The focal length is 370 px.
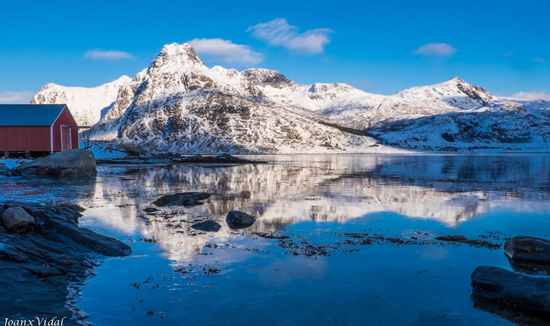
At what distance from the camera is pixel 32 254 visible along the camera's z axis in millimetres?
12676

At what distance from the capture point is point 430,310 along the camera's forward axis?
9950 mm

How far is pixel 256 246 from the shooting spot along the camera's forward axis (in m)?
15.8

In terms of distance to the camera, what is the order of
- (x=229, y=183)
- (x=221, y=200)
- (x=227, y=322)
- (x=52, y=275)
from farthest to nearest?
(x=229, y=183) → (x=221, y=200) → (x=52, y=275) → (x=227, y=322)

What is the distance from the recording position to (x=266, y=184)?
1546 inches

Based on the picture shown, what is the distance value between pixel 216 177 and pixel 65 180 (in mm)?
16781

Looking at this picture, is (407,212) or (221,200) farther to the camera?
(221,200)

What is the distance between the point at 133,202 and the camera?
2628cm

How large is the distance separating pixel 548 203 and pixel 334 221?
55.6 feet

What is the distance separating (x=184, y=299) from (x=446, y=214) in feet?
57.6

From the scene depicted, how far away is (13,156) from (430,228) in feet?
231

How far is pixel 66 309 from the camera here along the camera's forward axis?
9615 millimetres

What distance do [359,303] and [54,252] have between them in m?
10.8

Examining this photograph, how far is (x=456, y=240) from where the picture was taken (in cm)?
1666

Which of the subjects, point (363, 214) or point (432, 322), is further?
point (363, 214)

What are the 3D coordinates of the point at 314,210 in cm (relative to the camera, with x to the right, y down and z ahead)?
(250, 302, 2379)

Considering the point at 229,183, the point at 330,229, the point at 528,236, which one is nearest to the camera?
the point at 528,236

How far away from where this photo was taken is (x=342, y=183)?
39.1 m

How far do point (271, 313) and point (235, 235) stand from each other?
785cm

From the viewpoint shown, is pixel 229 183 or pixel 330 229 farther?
pixel 229 183

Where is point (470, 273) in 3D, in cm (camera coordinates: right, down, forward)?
(661, 374, 1262)

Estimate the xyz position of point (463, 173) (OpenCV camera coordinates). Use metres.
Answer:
(27.09, 1.49, 53.77)

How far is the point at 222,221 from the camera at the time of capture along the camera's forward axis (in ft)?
67.0
